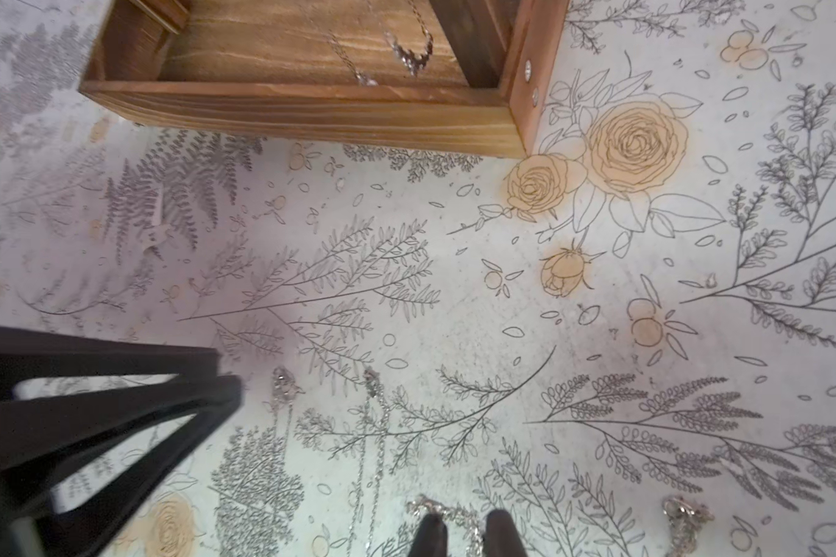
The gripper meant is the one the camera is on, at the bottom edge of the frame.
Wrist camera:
Operator: Camera distance of the jewelry display stand at 239,44?
Options: 146.6 cm | 81.0 cm | 24.7 cm | 44.8 cm
Robot: 24.7 cm
Operator: I'm aiming for the jewelry display stand at 239,44: left or right from here?
Options: right | left
Robot: left
Operator: Based on the wrist camera, what up or down move of the end effector aligns it with the jewelry display stand at 239,44?
Options: up 11.1 cm | down 11.1 cm
Robot: up 11.1 cm
